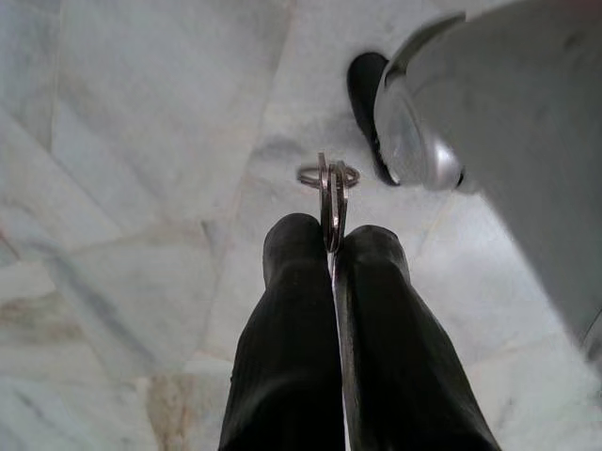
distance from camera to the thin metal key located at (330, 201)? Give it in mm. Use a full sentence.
The thin metal key located at (330, 201) sits 94 mm from the camera.

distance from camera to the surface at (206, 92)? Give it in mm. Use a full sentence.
The surface at (206, 92) sits 583 mm from the camera.

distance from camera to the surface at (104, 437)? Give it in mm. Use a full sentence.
The surface at (104, 437) sits 903 mm from the camera.

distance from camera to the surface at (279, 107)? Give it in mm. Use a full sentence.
The surface at (279, 107) sits 582 mm from the camera.

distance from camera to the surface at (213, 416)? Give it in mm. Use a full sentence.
The surface at (213, 416) sits 835 mm from the camera.

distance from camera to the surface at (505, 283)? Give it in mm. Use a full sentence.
The surface at (505, 283) sits 655 mm from the camera.

